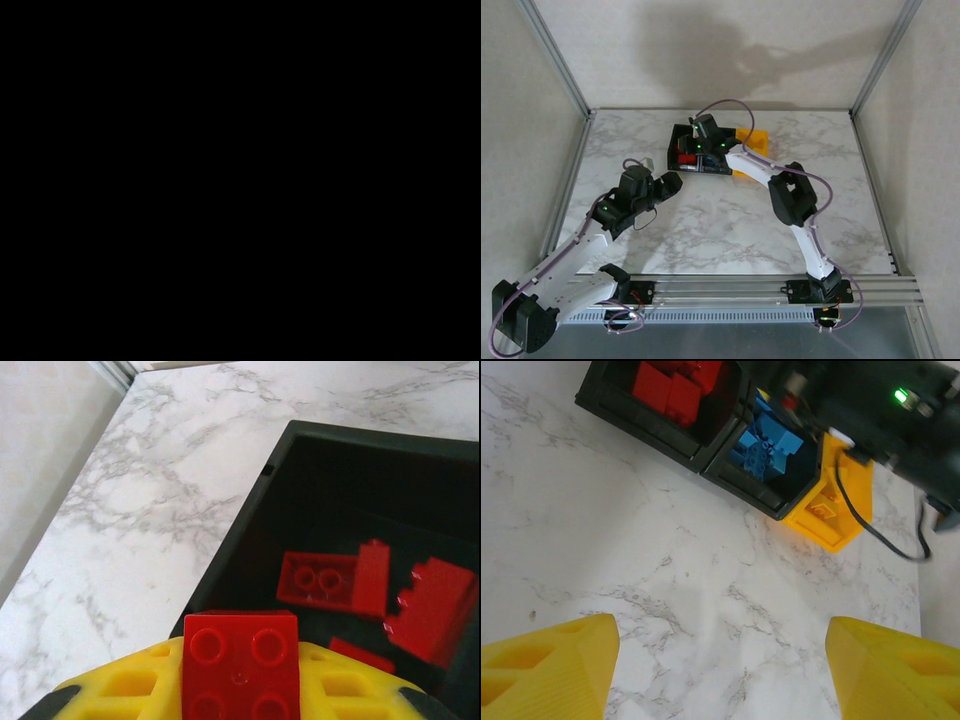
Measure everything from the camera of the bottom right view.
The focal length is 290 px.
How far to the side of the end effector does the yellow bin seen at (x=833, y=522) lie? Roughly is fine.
Just about 15 cm right.
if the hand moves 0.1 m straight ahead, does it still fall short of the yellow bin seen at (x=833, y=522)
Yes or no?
Yes
